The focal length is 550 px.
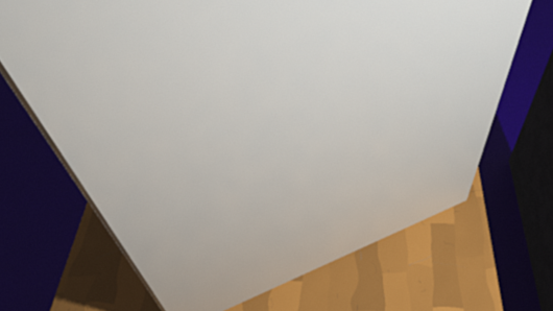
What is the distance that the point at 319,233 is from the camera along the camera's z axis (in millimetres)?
624

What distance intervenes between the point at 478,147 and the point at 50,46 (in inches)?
18.78

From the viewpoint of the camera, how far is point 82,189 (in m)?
0.43

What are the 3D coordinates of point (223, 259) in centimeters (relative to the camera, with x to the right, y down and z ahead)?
(-5.4, 10.7, 58.0)

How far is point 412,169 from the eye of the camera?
60.3cm

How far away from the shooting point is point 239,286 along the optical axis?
64.0cm

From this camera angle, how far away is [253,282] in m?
0.65

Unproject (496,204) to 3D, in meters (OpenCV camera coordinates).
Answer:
(0.646, 0.143, 1.598)

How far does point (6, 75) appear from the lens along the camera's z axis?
0.33 meters

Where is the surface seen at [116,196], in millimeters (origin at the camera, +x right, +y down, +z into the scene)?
(-124, 32, 442)

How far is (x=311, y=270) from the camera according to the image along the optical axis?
0.69 metres

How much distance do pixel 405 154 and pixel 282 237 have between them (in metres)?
0.16

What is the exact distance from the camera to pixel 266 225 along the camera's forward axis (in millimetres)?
566

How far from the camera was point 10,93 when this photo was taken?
2.07 m
